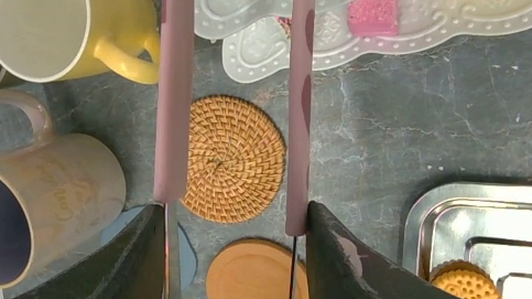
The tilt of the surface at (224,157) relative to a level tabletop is 1°.
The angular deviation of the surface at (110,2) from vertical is 3°.
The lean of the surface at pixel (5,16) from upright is 28°.
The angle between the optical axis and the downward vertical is 19°.
